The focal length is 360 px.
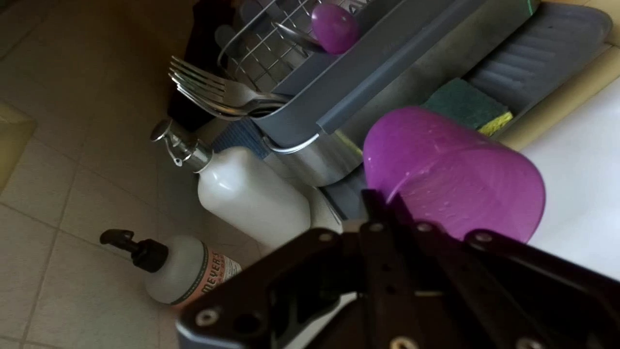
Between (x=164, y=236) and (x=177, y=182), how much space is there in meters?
0.14

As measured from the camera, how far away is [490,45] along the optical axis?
352mm

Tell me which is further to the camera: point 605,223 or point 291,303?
point 605,223

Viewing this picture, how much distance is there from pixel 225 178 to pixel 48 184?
0.556 feet

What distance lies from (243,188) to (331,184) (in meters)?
0.10

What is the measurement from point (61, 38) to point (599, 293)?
0.72m

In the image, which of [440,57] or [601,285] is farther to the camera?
[440,57]

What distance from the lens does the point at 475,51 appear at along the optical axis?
1.140 ft

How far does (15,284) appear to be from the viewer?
0.25m

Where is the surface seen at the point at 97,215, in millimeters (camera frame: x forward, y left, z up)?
(367, 222, -41)

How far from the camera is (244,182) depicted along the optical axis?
351mm

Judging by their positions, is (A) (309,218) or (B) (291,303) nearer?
(B) (291,303)

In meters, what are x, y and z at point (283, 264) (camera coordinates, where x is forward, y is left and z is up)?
(0.105, 0.009, -0.026)

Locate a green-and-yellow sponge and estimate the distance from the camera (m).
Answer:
(464, 102), 0.317 m

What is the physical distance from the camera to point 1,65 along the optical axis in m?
0.40

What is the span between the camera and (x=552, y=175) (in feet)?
1.23

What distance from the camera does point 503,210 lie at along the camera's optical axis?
0.18 meters

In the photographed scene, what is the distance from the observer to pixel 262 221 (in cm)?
38.1
